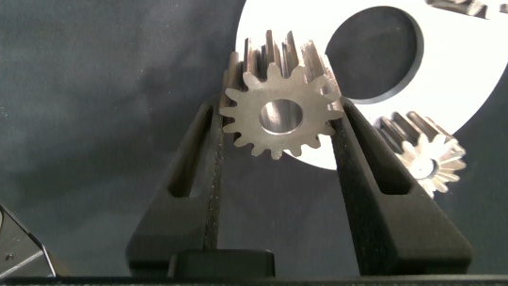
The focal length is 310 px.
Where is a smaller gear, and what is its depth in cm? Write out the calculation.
Location: (429, 152)
Opposite edges: (395, 112), (455, 181)
Span in the image = √((455 - 395)² + (181 - 112)²) = 91 px
Real span ≈ 4.4 cm
Depth = focal length × real span / span in the image = 310 × 4.4 / 91 = 15.0 cm
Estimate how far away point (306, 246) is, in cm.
22.2
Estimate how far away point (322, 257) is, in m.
0.227
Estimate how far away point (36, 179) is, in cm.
19.4
